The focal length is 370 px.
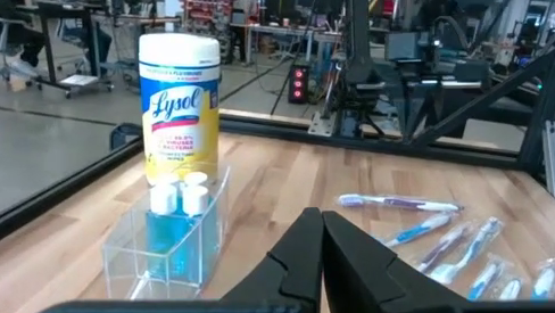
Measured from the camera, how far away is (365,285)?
0.06m

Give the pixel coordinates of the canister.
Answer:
[179,96]

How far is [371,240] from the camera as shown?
82mm

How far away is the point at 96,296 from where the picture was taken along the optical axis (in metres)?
0.31

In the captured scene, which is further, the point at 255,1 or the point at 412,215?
the point at 255,1

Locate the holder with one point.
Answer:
(173, 236)

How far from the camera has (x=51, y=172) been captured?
85.58 inches

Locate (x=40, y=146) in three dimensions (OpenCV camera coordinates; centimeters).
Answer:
(-157.6, -6.8, 247.6)

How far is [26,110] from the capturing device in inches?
119.92

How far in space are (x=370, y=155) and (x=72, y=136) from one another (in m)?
2.58

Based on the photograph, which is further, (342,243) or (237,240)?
(237,240)

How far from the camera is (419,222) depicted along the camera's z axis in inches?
17.15

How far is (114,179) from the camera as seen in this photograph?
0.49m

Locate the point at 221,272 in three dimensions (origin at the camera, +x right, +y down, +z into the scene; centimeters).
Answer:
(-5.2, 10.7, 34.0)

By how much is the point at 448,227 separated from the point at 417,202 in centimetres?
5.0

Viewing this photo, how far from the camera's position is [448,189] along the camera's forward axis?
51.2 centimetres

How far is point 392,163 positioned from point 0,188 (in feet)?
7.19

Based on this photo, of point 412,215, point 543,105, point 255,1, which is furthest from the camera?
point 255,1

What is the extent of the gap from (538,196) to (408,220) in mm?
222
